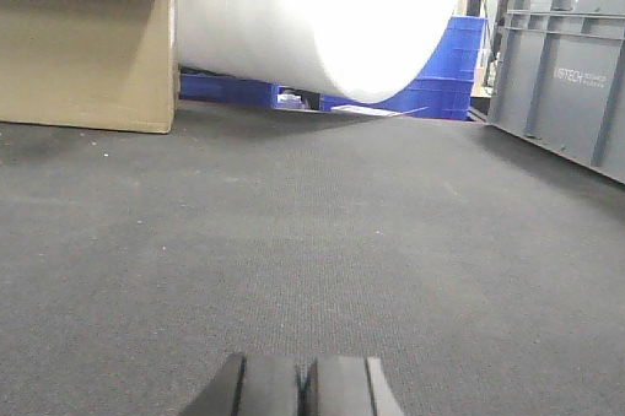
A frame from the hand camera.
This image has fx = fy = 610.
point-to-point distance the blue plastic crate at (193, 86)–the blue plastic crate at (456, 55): 64.6 centimetres
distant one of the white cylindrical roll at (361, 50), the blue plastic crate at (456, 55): The blue plastic crate
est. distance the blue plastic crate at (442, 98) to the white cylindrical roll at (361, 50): 50.9 centimetres
